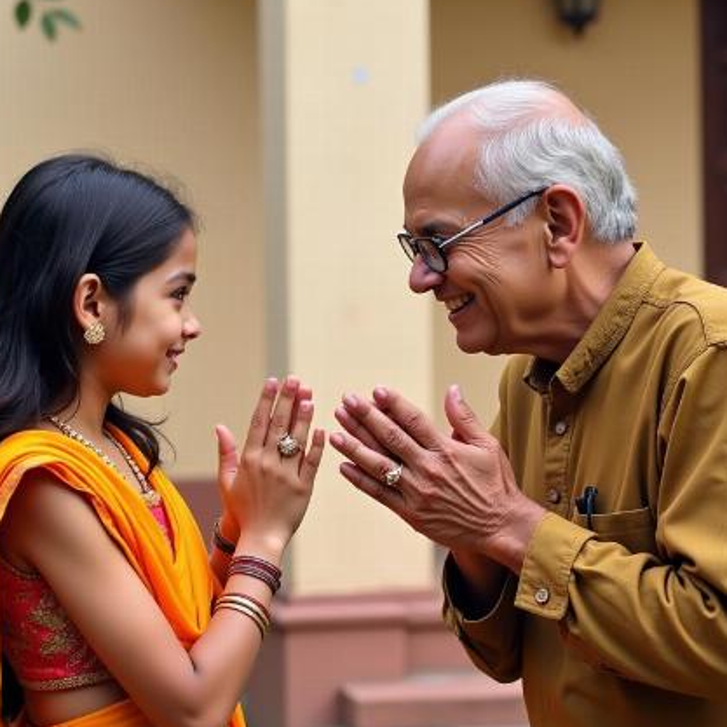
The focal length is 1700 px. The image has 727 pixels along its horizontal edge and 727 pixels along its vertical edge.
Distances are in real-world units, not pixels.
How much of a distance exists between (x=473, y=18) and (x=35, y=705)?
20.3 ft

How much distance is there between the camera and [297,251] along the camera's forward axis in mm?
6270

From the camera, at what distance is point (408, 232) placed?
239 centimetres

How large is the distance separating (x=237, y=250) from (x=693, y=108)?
2.38 metres

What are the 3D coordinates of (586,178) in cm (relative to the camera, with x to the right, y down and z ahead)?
(30, -25, 231)

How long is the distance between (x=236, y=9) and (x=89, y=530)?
583cm

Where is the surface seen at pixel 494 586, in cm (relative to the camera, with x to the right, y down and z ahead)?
(19, 32, 241)

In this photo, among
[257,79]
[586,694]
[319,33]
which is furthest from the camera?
[257,79]

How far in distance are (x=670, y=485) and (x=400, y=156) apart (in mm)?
4322

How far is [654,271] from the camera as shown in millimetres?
2334

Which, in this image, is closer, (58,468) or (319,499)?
(58,468)

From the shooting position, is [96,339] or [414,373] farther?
[414,373]

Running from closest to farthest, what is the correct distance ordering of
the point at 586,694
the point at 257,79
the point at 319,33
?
the point at 586,694
the point at 319,33
the point at 257,79

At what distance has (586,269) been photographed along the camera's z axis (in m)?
2.34

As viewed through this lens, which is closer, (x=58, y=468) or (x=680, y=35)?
(x=58, y=468)

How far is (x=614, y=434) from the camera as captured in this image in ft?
7.47

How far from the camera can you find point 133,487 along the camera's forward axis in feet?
8.68

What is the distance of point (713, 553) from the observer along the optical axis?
6.61ft

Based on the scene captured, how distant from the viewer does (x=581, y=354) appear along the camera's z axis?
2.33 meters

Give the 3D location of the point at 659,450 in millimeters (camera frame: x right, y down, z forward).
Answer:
(376, 111, 2166)

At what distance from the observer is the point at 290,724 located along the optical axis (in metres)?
6.25

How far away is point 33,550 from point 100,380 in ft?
1.06

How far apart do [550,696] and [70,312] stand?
3.03 feet
